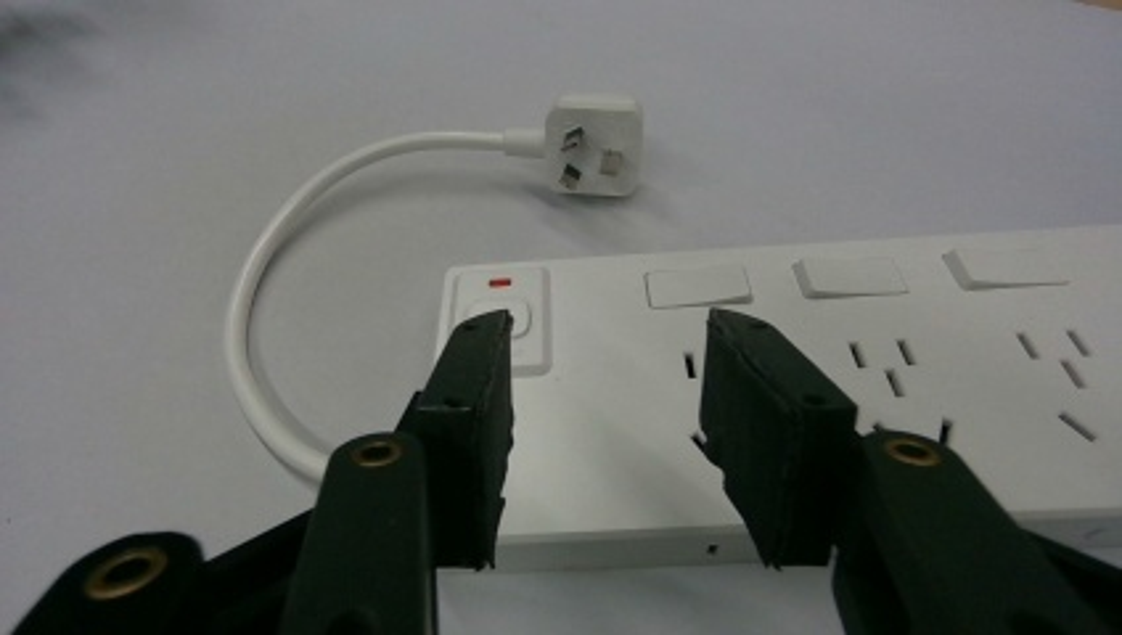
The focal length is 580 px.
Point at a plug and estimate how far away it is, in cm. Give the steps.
Position in the image: (594, 123)
Opposite edges: (592, 96), (592, 194)
Size in the image = 194 - 96 = 98 px
Physical size ≈ 3.6 cm
Distance from the camera = focal length * physical size / size in the image = 580 * 3.6 / 98 = 21.3 cm
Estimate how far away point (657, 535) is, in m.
0.129
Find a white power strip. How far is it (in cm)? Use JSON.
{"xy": [956, 326], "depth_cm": 15.5}
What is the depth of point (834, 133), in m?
0.251
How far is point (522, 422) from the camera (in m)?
0.146
